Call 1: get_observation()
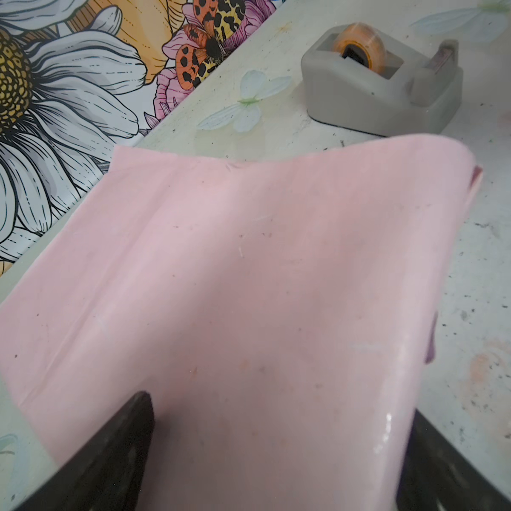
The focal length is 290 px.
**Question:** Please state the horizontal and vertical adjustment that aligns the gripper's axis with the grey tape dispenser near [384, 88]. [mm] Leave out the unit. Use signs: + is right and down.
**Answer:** [+86, -90]

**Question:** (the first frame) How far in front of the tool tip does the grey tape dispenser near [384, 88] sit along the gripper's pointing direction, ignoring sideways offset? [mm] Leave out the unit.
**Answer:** 170

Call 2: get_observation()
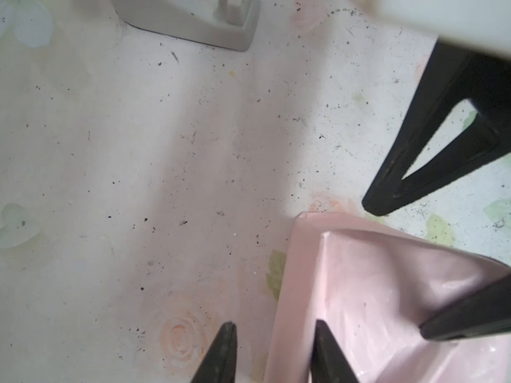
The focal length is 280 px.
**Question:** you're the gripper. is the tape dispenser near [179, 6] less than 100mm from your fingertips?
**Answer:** no

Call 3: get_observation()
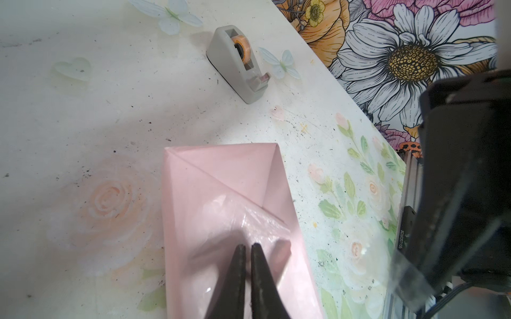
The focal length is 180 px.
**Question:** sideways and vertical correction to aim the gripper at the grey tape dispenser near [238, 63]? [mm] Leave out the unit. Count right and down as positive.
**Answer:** [-14, -79]

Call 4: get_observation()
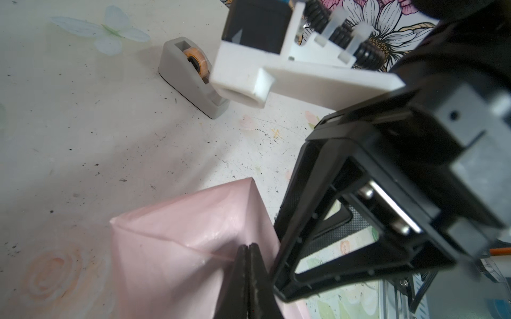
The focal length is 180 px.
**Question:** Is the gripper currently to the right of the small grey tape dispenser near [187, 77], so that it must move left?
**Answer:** yes

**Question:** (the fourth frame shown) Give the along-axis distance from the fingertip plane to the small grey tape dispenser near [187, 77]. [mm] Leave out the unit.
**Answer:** 227

